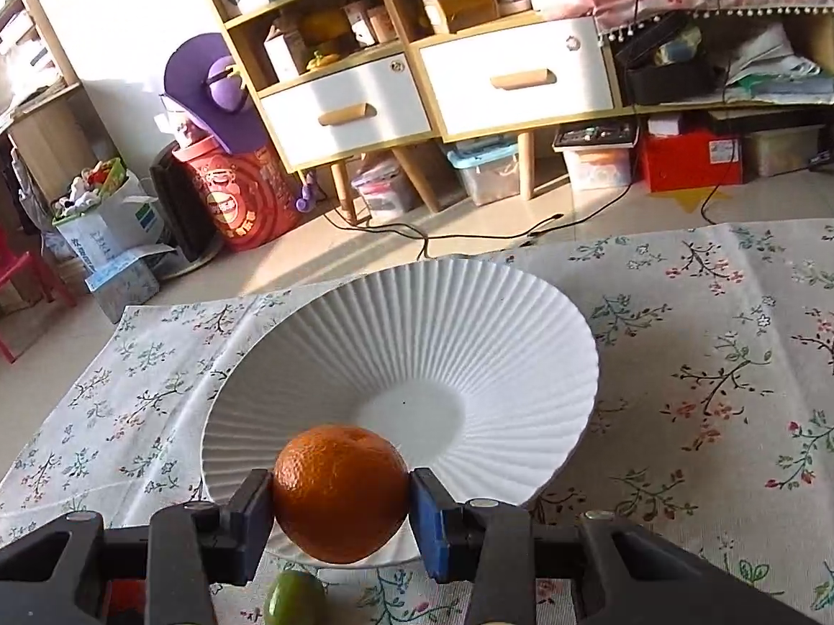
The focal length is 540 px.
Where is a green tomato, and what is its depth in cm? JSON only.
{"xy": [298, 603], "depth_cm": 21.0}
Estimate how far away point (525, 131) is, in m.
0.981
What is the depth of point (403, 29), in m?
0.906
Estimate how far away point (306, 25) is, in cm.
105.4
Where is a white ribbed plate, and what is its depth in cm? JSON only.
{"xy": [470, 363], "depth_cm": 28.9}
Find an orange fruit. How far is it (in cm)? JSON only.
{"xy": [337, 480], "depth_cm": 12.4}
